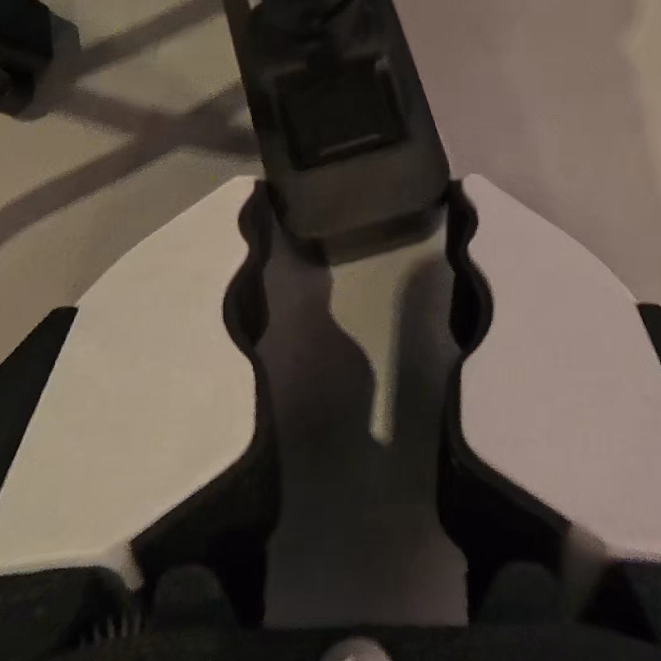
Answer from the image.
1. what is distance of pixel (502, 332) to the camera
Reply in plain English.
Relative to the camera, pixel (502, 332) sits at a depth of 9 centimetres.
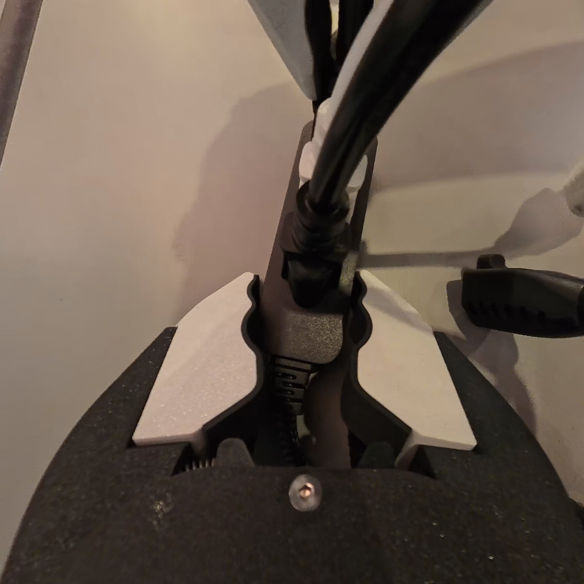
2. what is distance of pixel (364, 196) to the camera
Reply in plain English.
Relative to the camera, pixel (364, 196) sits at a depth of 13 centimetres.
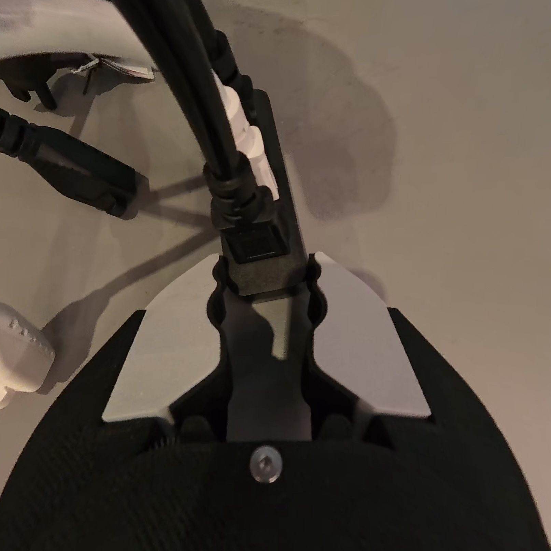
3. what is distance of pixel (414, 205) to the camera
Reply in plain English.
Relative to the camera, pixel (414, 205) sits at a depth of 16 centimetres.
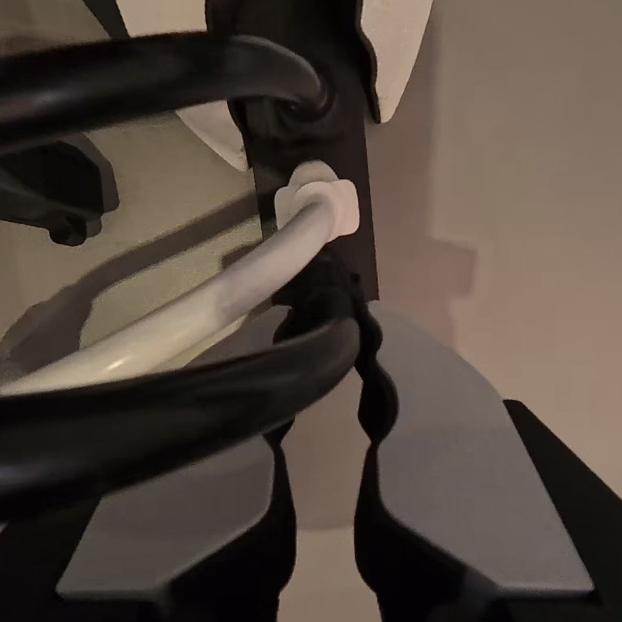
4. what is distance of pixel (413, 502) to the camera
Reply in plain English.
Relative to the camera, pixel (413, 502) sits at a depth of 7 centimetres.
